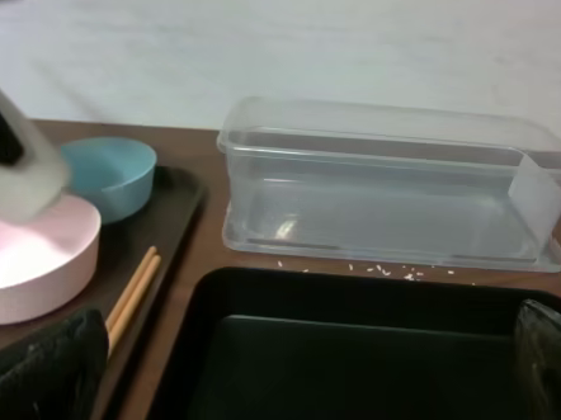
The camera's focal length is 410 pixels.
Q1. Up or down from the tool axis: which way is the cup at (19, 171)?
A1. Down.

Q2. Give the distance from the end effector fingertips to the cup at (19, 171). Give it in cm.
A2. Roughly 24.5 cm.

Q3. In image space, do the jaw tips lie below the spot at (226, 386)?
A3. No.

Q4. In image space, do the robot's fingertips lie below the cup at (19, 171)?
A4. Yes.

